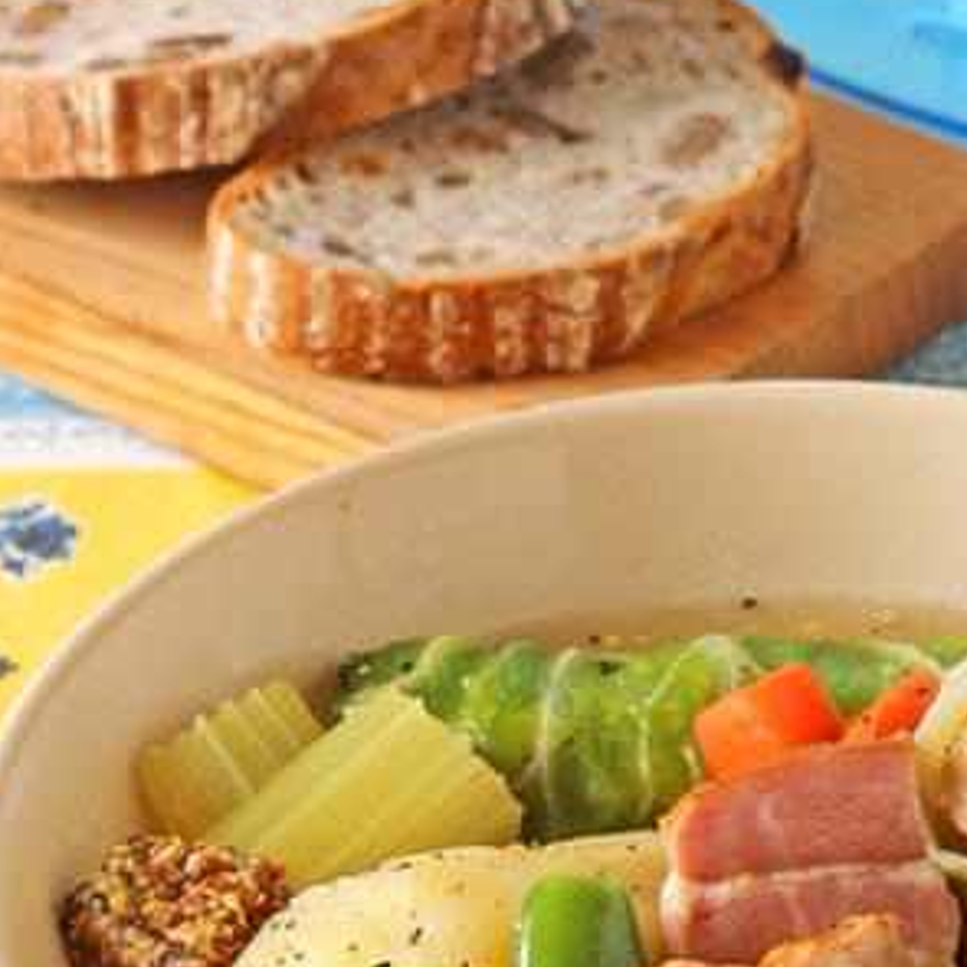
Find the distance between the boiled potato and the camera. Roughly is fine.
Around 70 centimetres.
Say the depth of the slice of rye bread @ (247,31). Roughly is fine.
Around 96 centimetres.
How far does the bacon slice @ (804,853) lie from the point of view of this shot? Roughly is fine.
Around 69 centimetres.
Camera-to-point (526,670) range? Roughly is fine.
Around 75 centimetres.
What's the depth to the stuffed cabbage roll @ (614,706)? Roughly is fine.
Around 75 centimetres.
